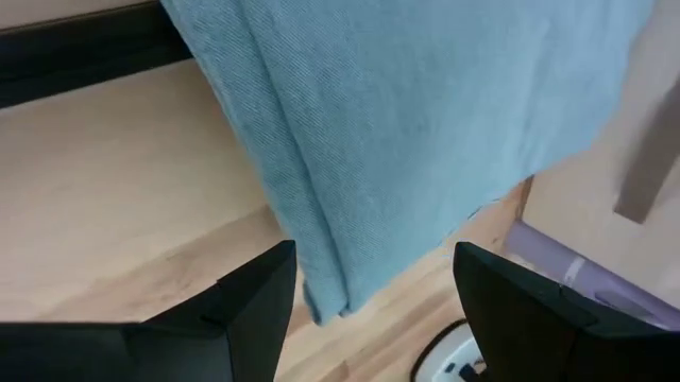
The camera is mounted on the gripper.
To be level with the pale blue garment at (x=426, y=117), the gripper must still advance 51 millimeters.
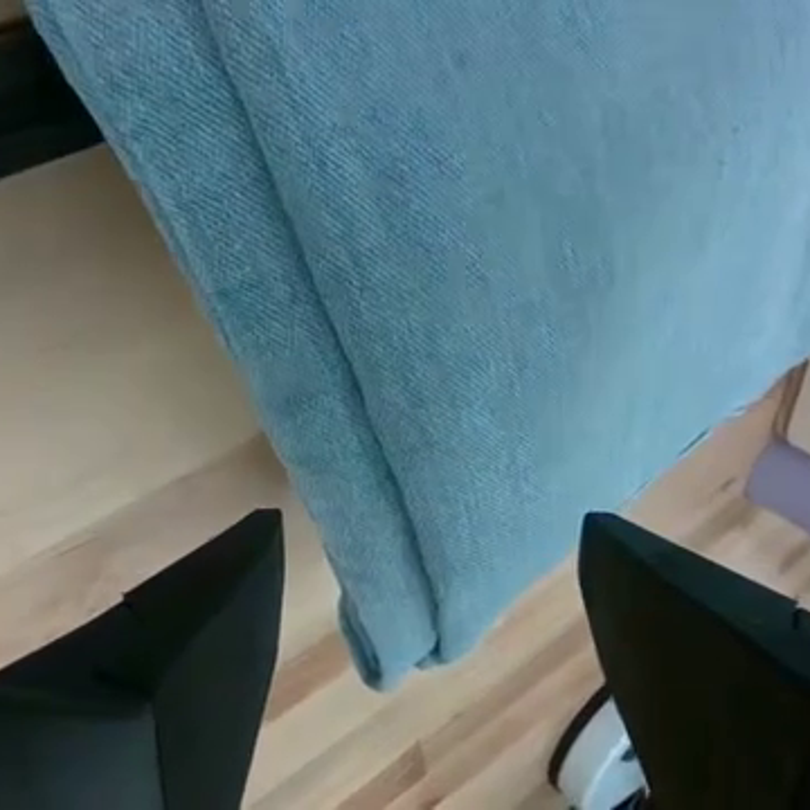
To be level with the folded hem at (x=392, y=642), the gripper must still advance 39 millimeters.
